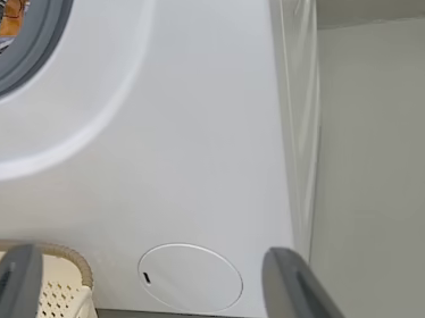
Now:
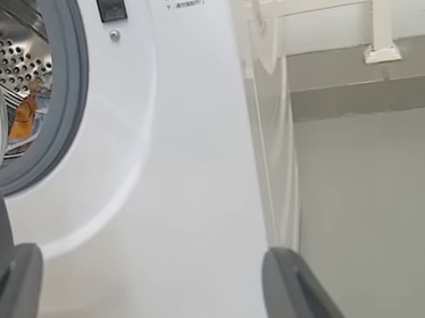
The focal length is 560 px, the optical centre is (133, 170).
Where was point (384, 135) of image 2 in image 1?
[414, 44]
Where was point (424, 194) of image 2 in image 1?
out of view
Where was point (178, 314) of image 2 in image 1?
[182, 231]
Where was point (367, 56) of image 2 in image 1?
out of view
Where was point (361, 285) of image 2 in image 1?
[383, 204]
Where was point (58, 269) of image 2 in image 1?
[50, 182]
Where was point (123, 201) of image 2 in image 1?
[120, 104]
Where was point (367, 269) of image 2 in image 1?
[390, 187]
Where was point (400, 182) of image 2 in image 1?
out of view
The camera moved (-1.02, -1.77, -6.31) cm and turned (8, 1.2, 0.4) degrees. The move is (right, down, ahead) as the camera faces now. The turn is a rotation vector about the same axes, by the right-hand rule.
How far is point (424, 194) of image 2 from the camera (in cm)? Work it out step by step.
Match in image 1: out of view, so can't triangulate
Estimated depth ≈ 86.0 cm
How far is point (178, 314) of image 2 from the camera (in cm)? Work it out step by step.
Match in image 1: (182, 231)
Lens distortion: small
Without the rotation = (182, 231) rotated by (-8, -1.2, -0.4) degrees = (172, 311)
Shift in x = 172 − 178 = -6 px, too small to triangulate
Estimated depth ≈ 55.1 cm
